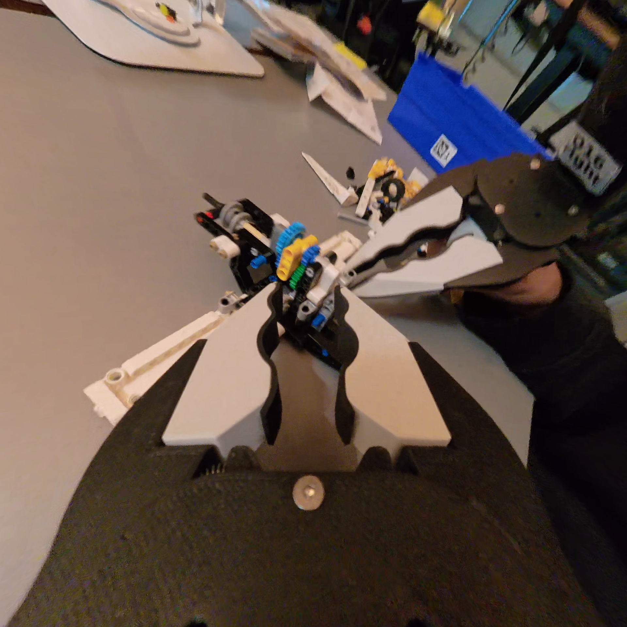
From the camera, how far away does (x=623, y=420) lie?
0.23m

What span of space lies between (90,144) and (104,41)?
0.509 ft

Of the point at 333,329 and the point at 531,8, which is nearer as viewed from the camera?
the point at 333,329

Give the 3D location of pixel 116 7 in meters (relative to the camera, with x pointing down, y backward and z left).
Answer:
(-0.327, -0.282, 0.211)

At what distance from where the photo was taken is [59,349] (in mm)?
126

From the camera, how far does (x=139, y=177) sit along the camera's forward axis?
19.7 cm

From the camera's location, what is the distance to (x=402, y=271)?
0.18 m

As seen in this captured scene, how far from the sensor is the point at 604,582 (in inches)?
6.91

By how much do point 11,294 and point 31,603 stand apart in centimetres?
14.7

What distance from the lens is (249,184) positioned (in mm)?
249

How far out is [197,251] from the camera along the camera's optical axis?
188mm

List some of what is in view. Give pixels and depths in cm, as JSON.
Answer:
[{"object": "grey table", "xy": [119, 169], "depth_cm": 19.2}, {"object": "blue bin", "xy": [451, 119], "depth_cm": 44.1}, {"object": "long white panel", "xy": [152, 359], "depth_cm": 13.7}, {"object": "toy brick model", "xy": [295, 261], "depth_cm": 14.4}]

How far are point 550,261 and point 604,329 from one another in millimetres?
153

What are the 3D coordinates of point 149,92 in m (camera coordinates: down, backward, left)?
(-0.210, -0.250, 0.156)

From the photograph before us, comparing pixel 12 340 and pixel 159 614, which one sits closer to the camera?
pixel 159 614

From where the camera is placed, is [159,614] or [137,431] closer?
[159,614]

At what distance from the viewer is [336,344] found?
0.586ft

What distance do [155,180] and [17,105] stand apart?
0.10 metres
